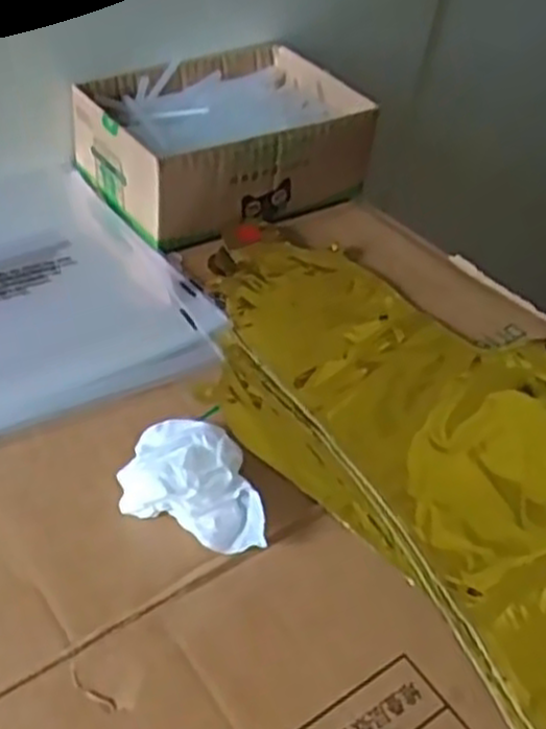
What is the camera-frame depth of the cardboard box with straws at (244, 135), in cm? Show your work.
Opposite edges: (81, 174), (378, 106)
Physical size across the view ≈ 22.5 cm
Size in pixels = √((378 − 81)² + (174 − 106)²) = 305 px
Focal length ≈ 810 px
Distance from the camera = focal length × physical size / size in pixels = 810 × 22.5 / 305 = 59.8 cm
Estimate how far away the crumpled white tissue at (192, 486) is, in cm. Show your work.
Opposite edges: (118, 500), (262, 500)
Physical size across the view ≈ 6.9 cm
Size in pixels = 262 − 118 = 144 px
Distance from the camera = focal length × physical size / size in pixels = 810 × 6.9 / 144 = 38.8 cm
